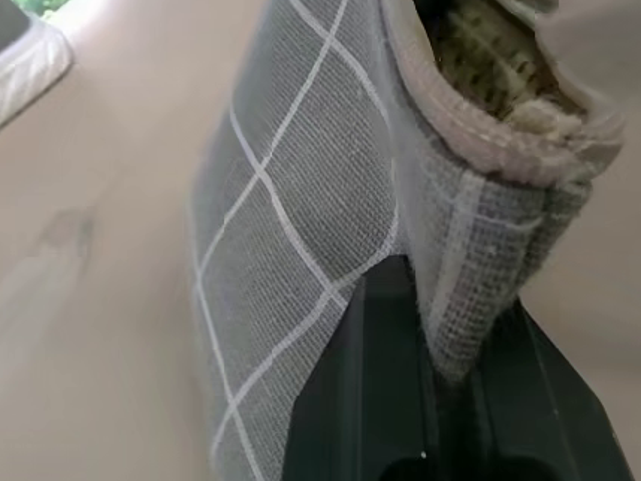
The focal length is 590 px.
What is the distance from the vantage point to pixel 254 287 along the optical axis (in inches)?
5.16

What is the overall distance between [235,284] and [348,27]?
0.063 metres

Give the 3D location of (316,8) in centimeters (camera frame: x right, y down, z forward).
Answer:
(-0.1, -5.1, 12.7)

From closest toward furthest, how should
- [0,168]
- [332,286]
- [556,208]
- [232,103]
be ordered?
[556,208] → [332,286] → [232,103] → [0,168]

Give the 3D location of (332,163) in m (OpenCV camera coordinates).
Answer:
(0.003, -0.016, 0.119)

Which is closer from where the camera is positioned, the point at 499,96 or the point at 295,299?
the point at 499,96

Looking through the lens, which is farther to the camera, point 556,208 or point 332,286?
point 332,286

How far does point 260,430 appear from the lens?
4.56 inches

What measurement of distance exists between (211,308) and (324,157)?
0.057 metres

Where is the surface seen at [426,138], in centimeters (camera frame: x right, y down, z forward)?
(1.1, -1.1, 6.3)

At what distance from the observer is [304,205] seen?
0.405 ft

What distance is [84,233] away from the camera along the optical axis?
0.263m

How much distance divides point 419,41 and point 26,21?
447mm

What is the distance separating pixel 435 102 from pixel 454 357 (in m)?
0.028

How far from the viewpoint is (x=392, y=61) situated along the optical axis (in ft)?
0.266

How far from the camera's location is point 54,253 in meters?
0.263

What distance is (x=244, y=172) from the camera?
0.485 feet

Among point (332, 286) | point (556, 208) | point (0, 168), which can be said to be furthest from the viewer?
point (0, 168)

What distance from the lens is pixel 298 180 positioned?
0.127 metres

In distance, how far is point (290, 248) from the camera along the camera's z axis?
12.4cm

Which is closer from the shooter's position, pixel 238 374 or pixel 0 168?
pixel 238 374
